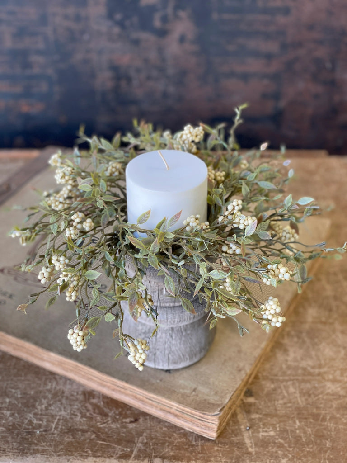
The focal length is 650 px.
Q: I'm curious how long the gray wooden candle holder at (173,326) is. [centimeters] Digits only.
A: 11.2
Q: What's the overall length of the cream berry cluster at (62,197)? [centimeters] Digits only.
A: 3.2
Q: Tell me if the gray wooden candle holder at (173,326) would slide into a 3 centimeters opening without touching the sides. Answer yes or no.
A: No.
Q: The white pillar candle at (166,187): how wide? [centimeters] Digits only.
A: 7.0
Q: Along the viewing direction, how far away is the cream berry cluster at (62,197)? [centimeters] Digits only.
A: 62.7
